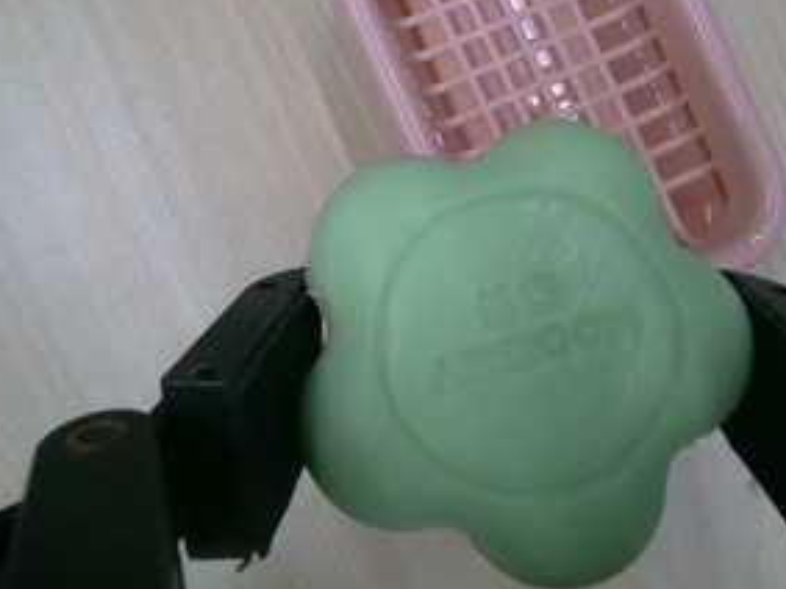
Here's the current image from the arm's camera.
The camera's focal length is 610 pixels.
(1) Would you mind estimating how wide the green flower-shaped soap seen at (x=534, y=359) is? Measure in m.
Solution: Maybe 0.057 meters.
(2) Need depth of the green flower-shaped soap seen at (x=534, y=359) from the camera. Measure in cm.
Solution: 7.0 centimeters from the camera.
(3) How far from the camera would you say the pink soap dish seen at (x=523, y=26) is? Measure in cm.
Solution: That's 16.3 centimeters.
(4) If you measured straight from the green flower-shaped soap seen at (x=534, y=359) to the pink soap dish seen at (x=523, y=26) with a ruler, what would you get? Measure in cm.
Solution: The distance is about 11.9 centimeters.
